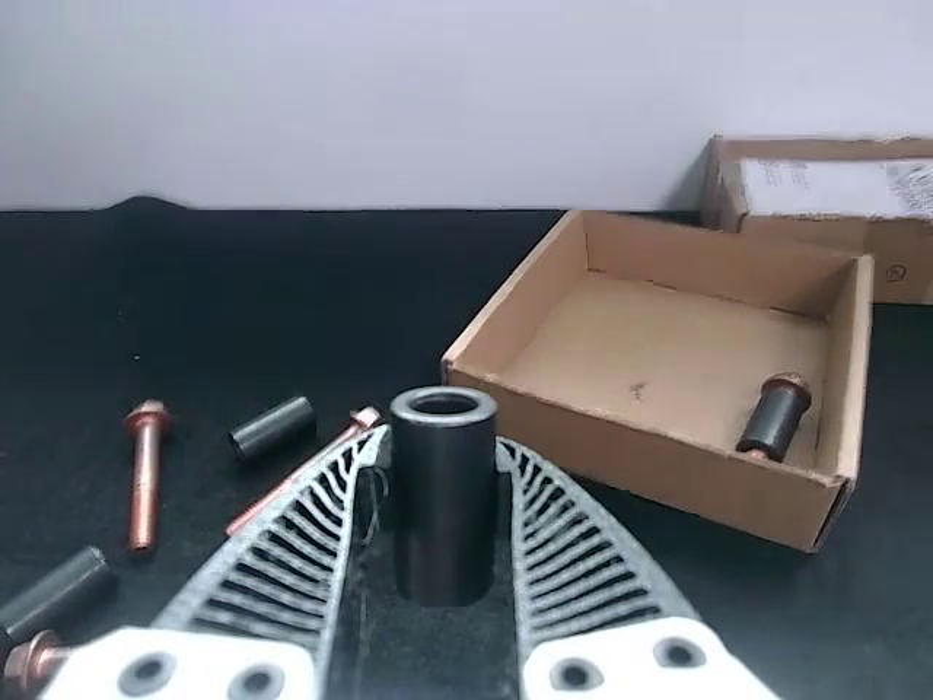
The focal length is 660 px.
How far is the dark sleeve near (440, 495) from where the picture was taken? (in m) ~0.118m
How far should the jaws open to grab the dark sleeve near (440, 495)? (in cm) ~1.9cm
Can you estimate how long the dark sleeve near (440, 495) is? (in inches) ~1.6in
